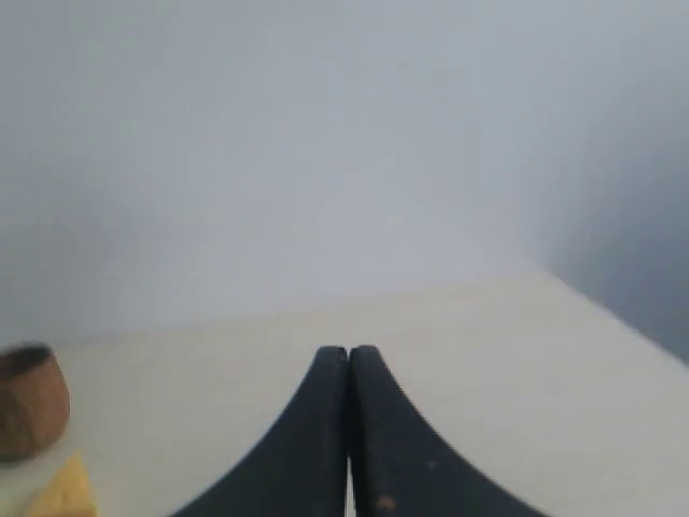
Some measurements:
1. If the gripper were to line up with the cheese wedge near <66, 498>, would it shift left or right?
left
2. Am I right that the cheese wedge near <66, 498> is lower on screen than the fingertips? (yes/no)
yes
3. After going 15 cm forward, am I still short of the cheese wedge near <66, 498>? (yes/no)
yes
